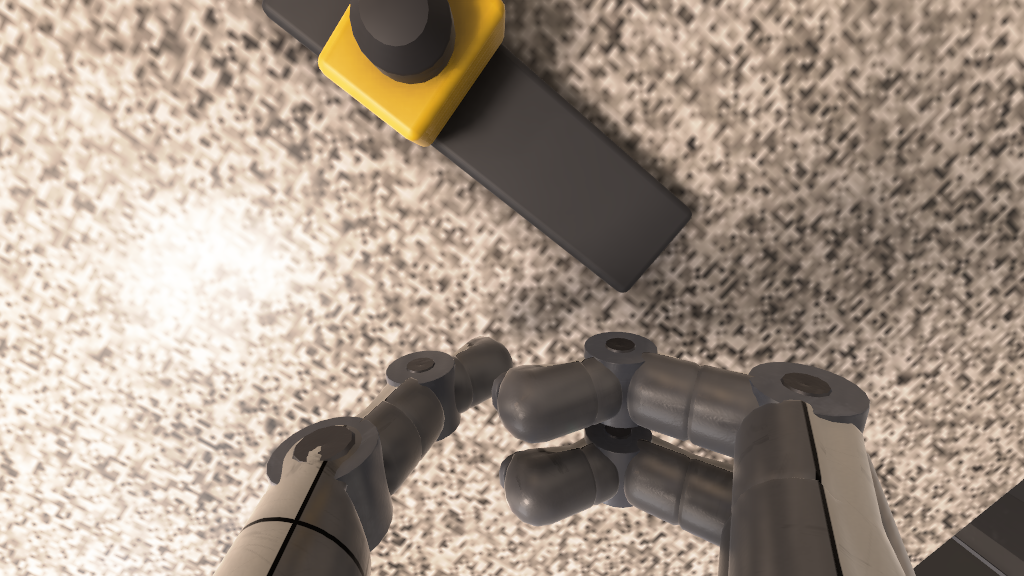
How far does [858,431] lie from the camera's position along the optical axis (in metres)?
0.062

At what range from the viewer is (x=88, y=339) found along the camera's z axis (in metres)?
0.147

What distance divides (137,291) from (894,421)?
30.4 centimetres

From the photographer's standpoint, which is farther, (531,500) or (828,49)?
(828,49)

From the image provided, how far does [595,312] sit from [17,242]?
0.205 metres

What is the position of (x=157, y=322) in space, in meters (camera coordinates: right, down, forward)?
(-0.131, 0.013, 0.146)

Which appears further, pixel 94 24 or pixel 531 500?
pixel 94 24

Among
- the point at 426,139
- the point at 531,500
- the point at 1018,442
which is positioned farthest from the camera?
the point at 1018,442

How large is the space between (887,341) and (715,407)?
142 millimetres

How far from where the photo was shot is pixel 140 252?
0.139 metres

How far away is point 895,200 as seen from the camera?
144 millimetres

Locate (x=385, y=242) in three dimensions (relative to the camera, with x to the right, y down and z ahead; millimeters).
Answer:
(-45, -16, 141)

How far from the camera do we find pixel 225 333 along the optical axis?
0.485 feet

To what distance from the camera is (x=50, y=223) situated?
0.445ft

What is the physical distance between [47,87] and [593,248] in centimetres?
18.1

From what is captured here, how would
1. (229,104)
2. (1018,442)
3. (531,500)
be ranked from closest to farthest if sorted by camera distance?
(531,500)
(229,104)
(1018,442)

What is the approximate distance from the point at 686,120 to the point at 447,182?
84 mm

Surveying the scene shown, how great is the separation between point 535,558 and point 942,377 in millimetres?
189

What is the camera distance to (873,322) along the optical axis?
0.156 meters

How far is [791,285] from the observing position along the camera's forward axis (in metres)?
0.151

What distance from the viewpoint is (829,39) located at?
5.10 inches

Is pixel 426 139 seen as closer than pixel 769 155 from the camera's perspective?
Yes

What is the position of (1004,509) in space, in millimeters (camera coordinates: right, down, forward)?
(590, 265, 473)
